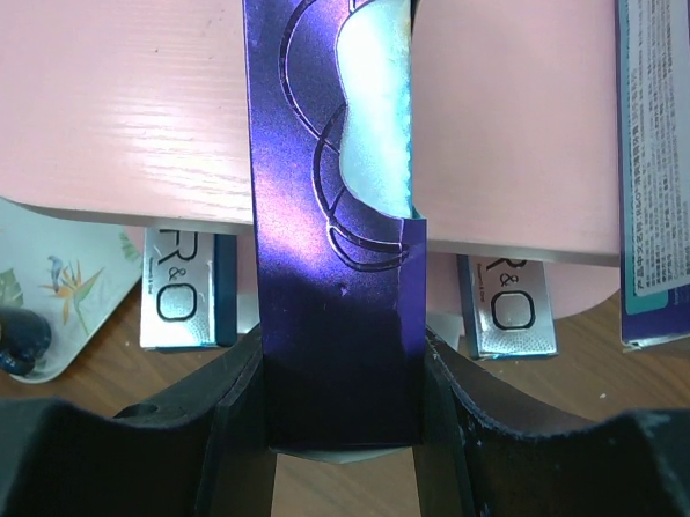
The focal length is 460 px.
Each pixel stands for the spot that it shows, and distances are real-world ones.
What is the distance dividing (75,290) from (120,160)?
431 mm

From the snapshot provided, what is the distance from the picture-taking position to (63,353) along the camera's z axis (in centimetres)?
50.3

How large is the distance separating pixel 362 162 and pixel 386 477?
44.1 cm

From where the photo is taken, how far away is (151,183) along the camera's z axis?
0.534 feet

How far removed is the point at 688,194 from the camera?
4.51 inches

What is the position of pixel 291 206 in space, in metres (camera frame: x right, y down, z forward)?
(-0.012, -0.012, 0.105)

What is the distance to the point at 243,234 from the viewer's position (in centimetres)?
16.8

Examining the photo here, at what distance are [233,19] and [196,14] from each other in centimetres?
1.5

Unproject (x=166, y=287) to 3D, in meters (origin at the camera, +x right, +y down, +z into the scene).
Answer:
(-0.112, 0.018, 0.286)

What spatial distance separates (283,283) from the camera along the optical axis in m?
0.11

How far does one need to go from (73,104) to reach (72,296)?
42.1 cm

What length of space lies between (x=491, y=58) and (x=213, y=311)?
0.675 ft

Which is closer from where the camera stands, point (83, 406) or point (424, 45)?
point (83, 406)

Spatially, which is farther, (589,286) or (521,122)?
(589,286)

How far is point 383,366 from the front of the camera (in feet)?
0.35

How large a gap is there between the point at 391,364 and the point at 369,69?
6.8cm

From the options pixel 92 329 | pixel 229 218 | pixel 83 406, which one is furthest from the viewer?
pixel 92 329

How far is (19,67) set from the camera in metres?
0.18

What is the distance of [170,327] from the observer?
10.99 inches

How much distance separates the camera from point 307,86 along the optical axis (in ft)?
0.34

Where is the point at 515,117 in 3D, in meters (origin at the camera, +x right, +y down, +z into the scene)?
(0.061, -0.050, 0.161)

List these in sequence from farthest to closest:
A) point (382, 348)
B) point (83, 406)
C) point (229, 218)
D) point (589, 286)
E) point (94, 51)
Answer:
point (589, 286), point (94, 51), point (229, 218), point (382, 348), point (83, 406)

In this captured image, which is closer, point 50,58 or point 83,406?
point 83,406
